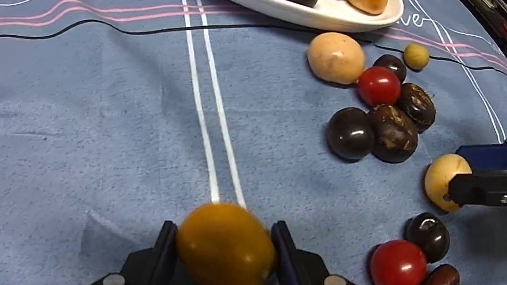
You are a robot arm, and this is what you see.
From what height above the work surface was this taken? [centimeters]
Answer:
14.0 centimetres.
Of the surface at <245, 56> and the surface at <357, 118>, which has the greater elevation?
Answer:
The surface at <357, 118>.
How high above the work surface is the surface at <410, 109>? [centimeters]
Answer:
2.0 centimetres.
